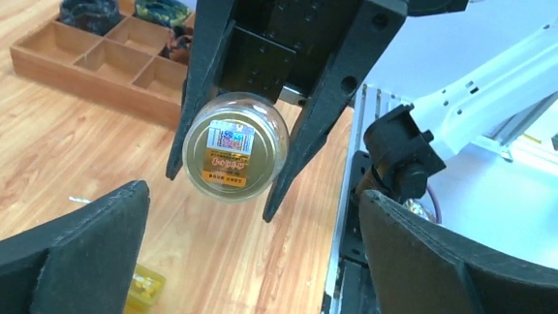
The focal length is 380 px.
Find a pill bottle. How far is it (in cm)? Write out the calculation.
Position in the image: (235, 143)
Opposite edges: (193, 123), (280, 170)
Apparent span = sqrt((280 - 193)**2 + (170 - 123)**2) = 99 px
Physical span ~ 4.0 cm
Distance from the camera = focal length * physical span / apparent span = 380 * 4.0 / 99 = 15.4 cm
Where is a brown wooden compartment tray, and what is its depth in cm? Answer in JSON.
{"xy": [117, 70], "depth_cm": 59.1}
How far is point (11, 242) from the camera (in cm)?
8.6
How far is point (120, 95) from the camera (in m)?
0.522
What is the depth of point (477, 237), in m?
0.546
